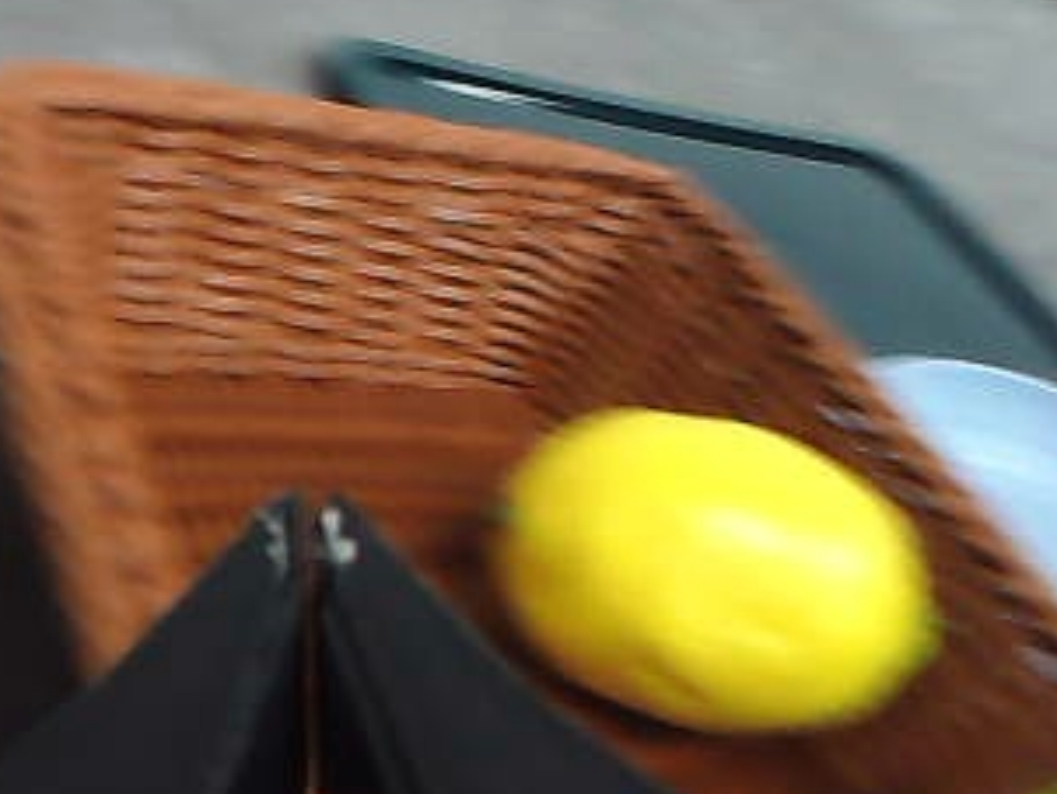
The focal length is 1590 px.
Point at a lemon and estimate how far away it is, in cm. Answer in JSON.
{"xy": [698, 568], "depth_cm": 27.0}
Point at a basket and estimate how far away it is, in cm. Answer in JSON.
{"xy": [250, 295], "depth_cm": 34.4}
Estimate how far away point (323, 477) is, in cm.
33.0
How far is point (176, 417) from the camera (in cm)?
32.6
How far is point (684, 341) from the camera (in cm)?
36.8
